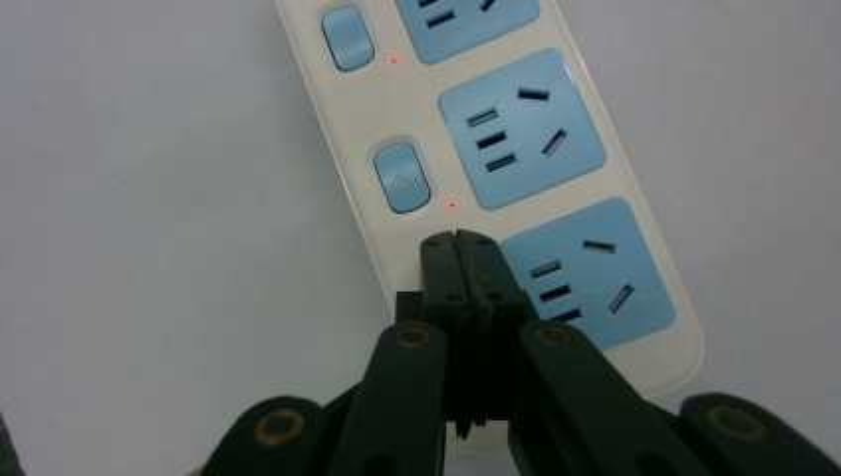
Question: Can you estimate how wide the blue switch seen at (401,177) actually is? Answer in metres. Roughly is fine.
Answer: 0.01 metres.

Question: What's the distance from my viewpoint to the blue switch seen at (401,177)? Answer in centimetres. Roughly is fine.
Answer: 12 centimetres.

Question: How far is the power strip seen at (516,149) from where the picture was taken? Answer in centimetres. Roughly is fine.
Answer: 11 centimetres.

